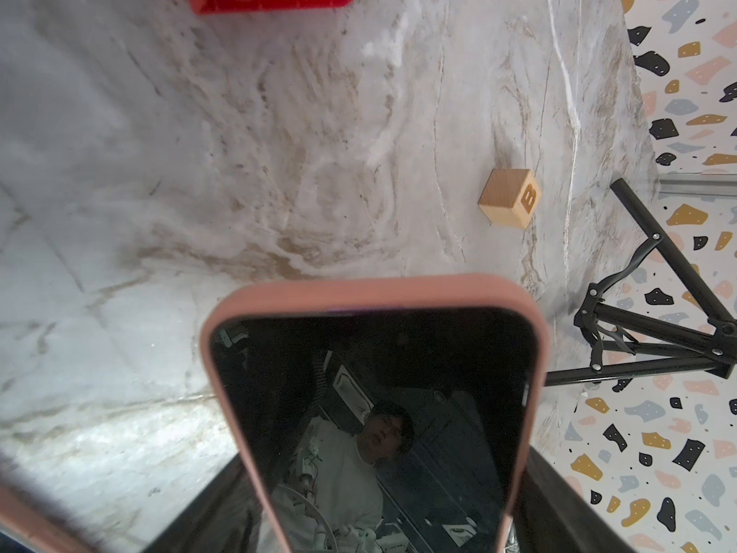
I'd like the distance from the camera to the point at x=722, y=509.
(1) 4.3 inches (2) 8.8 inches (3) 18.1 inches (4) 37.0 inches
3
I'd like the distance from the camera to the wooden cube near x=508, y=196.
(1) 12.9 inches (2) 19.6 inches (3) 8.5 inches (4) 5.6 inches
3
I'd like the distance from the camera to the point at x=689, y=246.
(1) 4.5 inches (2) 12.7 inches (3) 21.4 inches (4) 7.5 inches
3
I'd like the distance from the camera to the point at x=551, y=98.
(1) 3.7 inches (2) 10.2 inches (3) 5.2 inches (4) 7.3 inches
2
